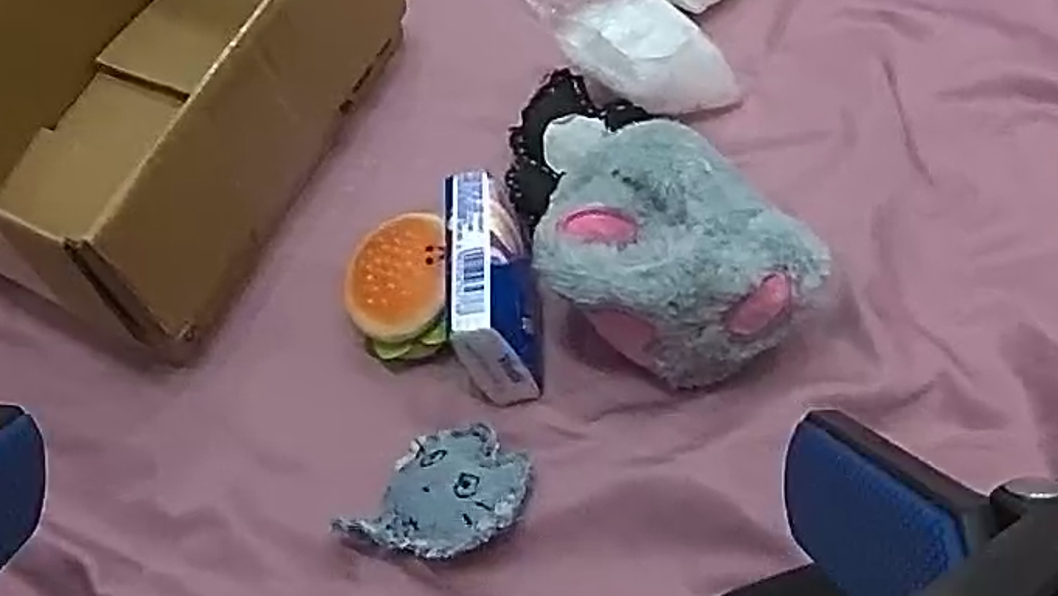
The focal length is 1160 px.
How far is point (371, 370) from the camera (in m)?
0.443
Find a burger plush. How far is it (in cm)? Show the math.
Pixel: (401, 283)
Edges: (393, 218), (395, 362)
Apparent size = √((395 - 393)² + (362 - 218)²) = 144 px
True size ≈ 5.7 cm
Distance = focal length · true size / apparent size = 1160 · 5.7 / 144 = 45.9 cm
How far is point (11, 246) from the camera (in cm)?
43.5
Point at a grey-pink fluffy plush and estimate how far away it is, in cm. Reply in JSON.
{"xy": [664, 256], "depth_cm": 36.8}
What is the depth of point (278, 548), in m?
0.399
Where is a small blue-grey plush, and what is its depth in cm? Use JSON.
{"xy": [439, 492], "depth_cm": 37.6}
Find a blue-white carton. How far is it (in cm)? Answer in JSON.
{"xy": [494, 303], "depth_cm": 39.2}
